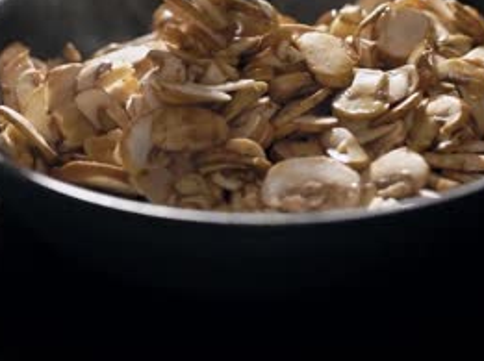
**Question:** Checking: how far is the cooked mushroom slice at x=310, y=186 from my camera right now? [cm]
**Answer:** It's roughly 68.6 cm from the lens.

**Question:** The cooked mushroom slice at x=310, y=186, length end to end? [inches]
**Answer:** Around 1.5 in, longest side.

